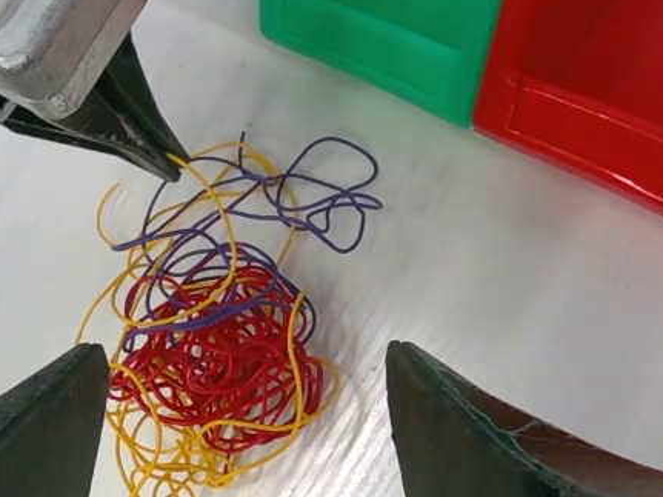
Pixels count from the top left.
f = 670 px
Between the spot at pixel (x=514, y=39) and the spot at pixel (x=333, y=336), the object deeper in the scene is the spot at pixel (x=333, y=336).
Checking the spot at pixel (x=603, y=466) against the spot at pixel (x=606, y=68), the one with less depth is the spot at pixel (x=603, y=466).
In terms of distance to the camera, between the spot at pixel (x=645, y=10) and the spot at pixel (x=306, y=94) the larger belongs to the spot at pixel (x=306, y=94).
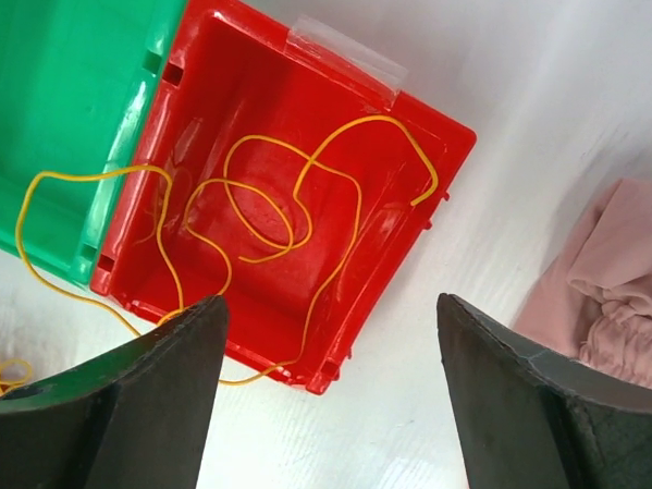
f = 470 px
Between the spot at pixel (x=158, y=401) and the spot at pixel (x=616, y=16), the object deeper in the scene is the spot at pixel (x=616, y=16).
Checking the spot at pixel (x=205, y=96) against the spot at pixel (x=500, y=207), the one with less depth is the spot at pixel (x=205, y=96).
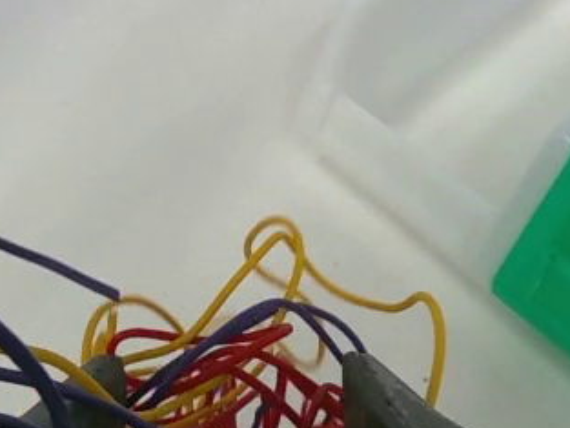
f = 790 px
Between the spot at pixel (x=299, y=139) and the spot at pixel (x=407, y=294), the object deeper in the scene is the spot at pixel (x=299, y=139).
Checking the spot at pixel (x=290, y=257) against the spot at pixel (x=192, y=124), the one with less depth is the spot at pixel (x=290, y=257).
